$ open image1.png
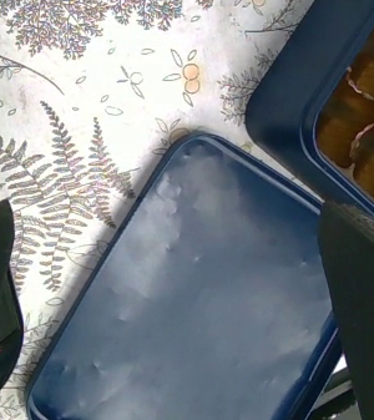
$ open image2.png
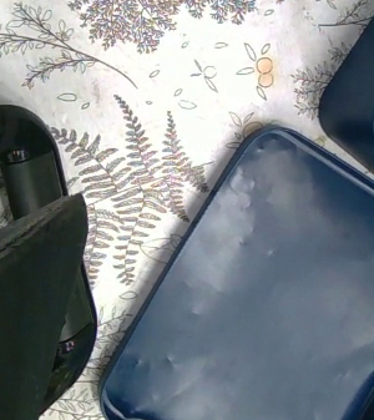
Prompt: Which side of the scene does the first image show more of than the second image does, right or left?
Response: right

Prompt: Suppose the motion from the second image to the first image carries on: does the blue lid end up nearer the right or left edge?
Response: left

